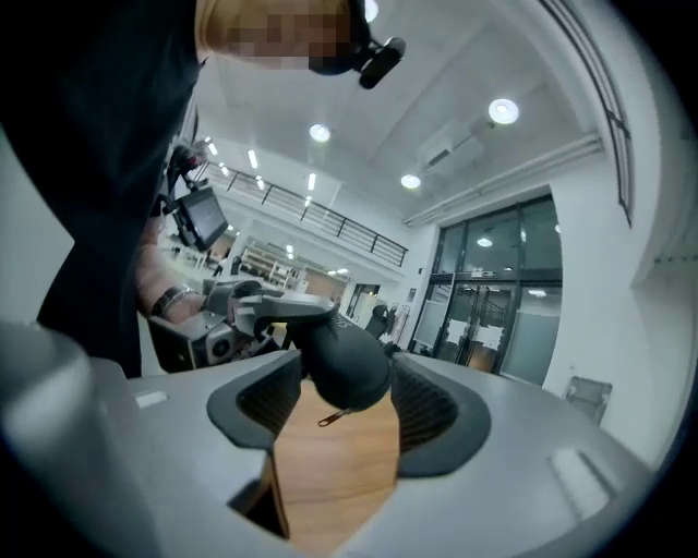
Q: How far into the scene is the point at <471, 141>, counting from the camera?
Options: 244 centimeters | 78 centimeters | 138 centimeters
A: 244 centimeters
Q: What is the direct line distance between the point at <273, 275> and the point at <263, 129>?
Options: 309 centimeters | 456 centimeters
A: 456 centimeters
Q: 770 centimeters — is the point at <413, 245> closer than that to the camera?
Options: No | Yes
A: Yes
